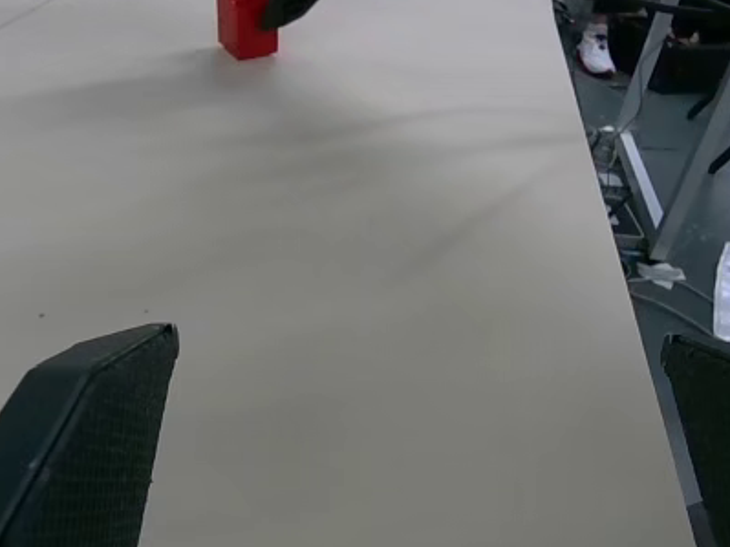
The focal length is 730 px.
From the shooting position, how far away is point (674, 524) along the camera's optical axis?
205mm

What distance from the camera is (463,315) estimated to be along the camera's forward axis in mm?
281

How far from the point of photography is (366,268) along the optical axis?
0.303m

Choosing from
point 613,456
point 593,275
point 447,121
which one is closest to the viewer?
point 613,456

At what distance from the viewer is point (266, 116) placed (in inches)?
16.54

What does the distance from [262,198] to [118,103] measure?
13.2 cm

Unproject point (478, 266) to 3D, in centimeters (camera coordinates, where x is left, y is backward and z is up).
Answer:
(-4.9, -31.2, 0.3)

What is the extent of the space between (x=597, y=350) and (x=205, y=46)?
13.98 inches

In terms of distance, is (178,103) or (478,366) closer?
(478,366)

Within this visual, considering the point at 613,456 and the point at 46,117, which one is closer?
the point at 613,456

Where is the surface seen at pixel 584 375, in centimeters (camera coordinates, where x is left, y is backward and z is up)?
(-7.9, -25.8, -3.7)

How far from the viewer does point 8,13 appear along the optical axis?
1.724 feet

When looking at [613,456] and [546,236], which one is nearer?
[613,456]

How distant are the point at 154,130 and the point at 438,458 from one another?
0.257m

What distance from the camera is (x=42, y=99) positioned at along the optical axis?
1.346 ft

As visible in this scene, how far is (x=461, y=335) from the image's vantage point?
0.271 metres

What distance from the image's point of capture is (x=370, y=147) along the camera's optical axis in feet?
1.313

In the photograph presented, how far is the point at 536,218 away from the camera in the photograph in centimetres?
35.2

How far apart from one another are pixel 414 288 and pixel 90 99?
24.0cm

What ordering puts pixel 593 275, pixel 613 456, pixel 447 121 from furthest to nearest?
pixel 447 121
pixel 593 275
pixel 613 456

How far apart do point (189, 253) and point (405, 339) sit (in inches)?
3.91

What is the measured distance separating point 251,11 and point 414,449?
1.144 ft

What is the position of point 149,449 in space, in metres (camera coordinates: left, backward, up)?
(0.027, -0.090, -0.022)
